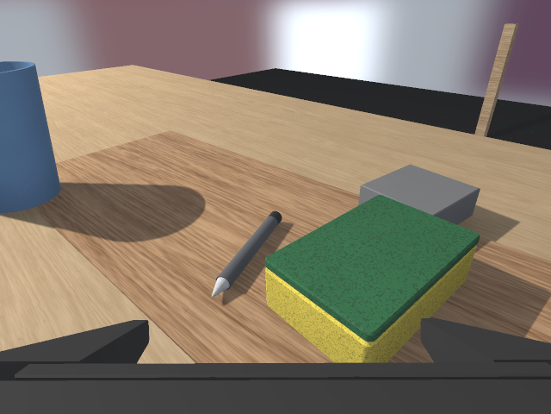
Ranking the box seen at column 424, row 192 and the point at column 271, row 268 by depth, the farther comes out as the box seen at column 424, row 192.
Taking depth into account, the pen seen at column 246, row 254 and the box seen at column 424, row 192 are 14.4 centimeters apart.
The real-world distance between the sponge seen at column 368, row 279 and the point at column 271, row 268 is approximately 4.9 centimeters.
From where the picture was taken, the pen seen at column 246, row 254 is about 23.3 centimeters away.
